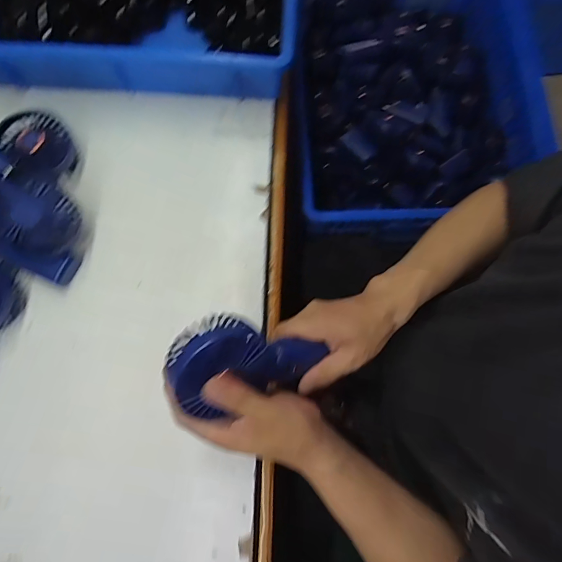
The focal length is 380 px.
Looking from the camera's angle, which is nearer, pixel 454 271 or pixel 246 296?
pixel 454 271

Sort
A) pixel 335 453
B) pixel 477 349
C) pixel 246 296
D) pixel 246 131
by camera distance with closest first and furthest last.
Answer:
1. pixel 477 349
2. pixel 335 453
3. pixel 246 296
4. pixel 246 131

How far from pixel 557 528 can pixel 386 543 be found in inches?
6.06

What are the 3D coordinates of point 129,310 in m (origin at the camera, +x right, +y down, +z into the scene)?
(-0.180, 0.035, 0.448)

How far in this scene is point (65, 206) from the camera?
1.438ft

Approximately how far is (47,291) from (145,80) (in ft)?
0.96

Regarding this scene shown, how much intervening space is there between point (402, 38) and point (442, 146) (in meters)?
0.27

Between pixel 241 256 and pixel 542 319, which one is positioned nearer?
pixel 542 319

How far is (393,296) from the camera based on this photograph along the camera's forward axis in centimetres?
39.0

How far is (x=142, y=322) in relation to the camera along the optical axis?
1.469 ft

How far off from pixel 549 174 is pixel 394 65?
568 millimetres

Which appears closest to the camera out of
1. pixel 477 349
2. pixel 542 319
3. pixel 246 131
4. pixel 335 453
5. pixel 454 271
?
pixel 542 319

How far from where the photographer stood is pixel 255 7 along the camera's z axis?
50.0 cm

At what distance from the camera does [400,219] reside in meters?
0.69

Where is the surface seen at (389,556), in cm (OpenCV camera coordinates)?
(9.7, 24.5, 33.7)

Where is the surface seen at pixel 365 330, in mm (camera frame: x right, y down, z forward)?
(81, 47, 360)

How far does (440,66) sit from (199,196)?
26.33 inches

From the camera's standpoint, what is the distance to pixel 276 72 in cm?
45.1

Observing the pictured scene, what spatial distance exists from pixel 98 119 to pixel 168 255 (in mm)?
223

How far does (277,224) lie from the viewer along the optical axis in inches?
19.59

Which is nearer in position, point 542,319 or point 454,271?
point 542,319

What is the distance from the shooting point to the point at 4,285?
1.478ft

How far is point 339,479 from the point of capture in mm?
330
